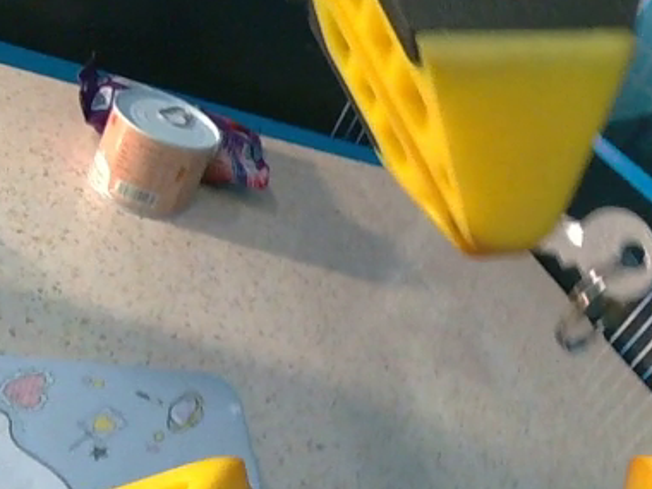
(1) Does the can surpass 10 centimeters in width? Answer yes or no.
Solution: No.
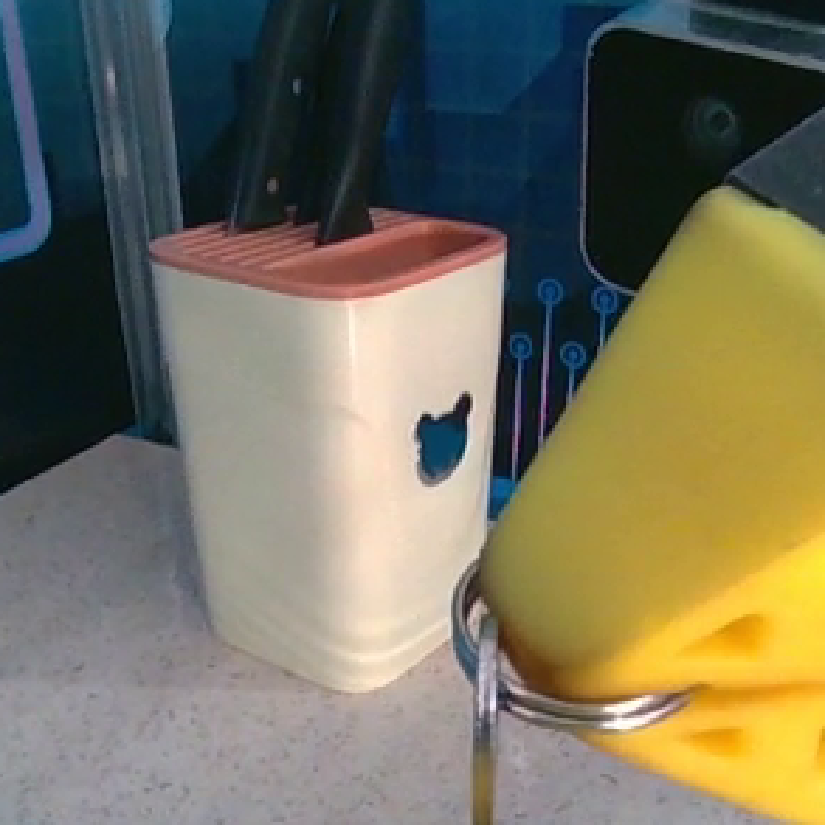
(2) Does the knife block near (x=330, y=364) surpass 8 centimeters in width? Answer yes or no.
Solution: Yes.
